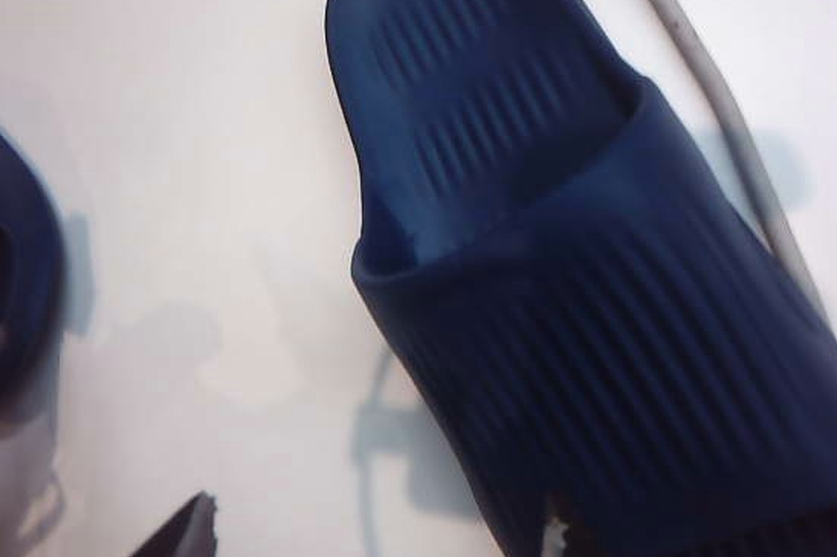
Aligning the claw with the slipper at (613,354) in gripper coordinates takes 46 millimeters right and 27 millimeters down.
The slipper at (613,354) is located 81 millimeters from the end effector's fingertips.
